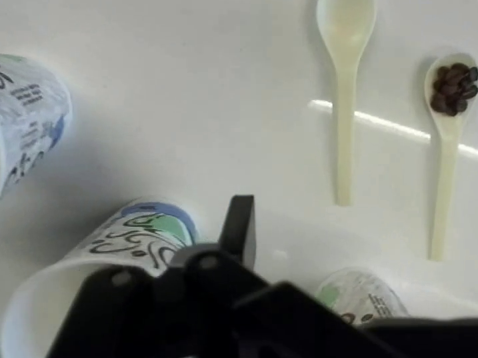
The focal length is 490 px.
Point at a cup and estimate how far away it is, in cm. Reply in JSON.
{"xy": [149, 229], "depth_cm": 26.1}
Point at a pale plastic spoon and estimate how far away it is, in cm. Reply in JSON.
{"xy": [345, 2], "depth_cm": 29.2}
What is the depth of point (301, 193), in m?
0.329
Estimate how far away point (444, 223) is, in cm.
34.3
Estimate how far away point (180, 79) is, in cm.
30.3
